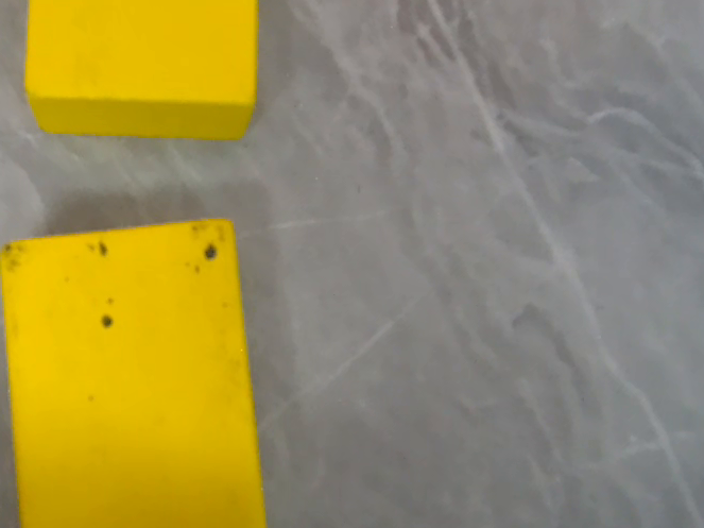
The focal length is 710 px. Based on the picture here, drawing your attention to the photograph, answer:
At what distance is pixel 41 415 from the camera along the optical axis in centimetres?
8.0

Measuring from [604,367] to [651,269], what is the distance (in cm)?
1.6

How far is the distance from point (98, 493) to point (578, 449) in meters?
0.071

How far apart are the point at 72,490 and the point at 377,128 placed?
0.067m

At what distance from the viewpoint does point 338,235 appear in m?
0.110

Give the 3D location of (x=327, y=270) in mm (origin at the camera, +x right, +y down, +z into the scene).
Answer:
(-5, 1, 109)

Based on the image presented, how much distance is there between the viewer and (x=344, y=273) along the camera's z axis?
110 mm

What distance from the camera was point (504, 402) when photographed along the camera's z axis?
0.114 metres

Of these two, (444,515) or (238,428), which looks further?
(444,515)

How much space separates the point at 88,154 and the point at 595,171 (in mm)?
77

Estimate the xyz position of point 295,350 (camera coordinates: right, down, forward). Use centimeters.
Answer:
(-0.9, 1.2, 10.6)

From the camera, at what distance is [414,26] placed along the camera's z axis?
0.118 metres

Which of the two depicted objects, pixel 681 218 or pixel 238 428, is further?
pixel 681 218

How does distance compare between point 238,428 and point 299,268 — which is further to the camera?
point 299,268

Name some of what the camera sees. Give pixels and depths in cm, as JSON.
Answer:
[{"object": "yellow block", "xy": [139, 493], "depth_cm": 8.3}]

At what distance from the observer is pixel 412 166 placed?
0.377ft

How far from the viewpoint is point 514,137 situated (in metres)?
0.120

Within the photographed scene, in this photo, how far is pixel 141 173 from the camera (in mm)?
104
